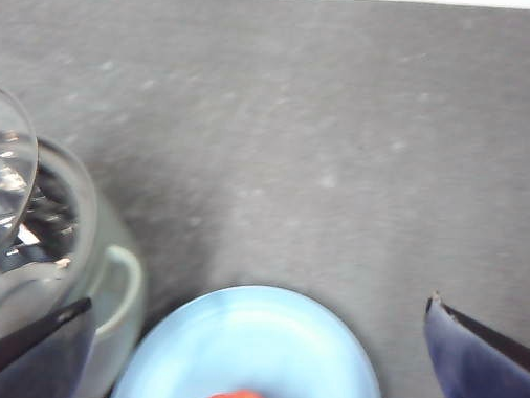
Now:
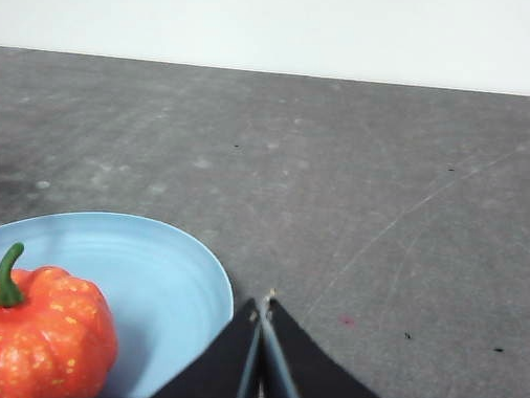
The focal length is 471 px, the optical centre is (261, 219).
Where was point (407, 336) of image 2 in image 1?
out of view
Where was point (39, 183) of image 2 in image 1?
[190, 220]
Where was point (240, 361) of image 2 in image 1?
on the gripper
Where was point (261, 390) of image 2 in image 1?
on the gripper
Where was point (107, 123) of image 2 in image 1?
[231, 119]
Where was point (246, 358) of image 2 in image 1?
on the gripper
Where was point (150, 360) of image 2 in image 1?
out of view
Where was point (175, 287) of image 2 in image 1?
[326, 360]
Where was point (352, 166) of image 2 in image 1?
[484, 178]
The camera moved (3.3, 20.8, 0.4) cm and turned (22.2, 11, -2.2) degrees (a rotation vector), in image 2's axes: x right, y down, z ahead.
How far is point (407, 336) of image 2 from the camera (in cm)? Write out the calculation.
In image 1: out of view, so can't triangulate
Depth by eye ≈ 29.0 cm
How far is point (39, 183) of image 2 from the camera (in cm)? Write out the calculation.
In image 1: (190, 220)
Lens distortion: small
Without the rotation = (190, 220) rotated by (-22.2, -11, 2.2) degrees = (78, 413)
Parallax in y = 413 − 183 = 230 px
Pixels from centre = 413 − 219 = 194 px
Depth = (focal length × move down − pixels from centre × move ahead) ÷ parallax = (471 × 20.8 − 194 × 0.4) ÷ 230 = (9796.8 − 77.6) ÷ 230 = 9719.2 ÷ 230 = 42.3 cm
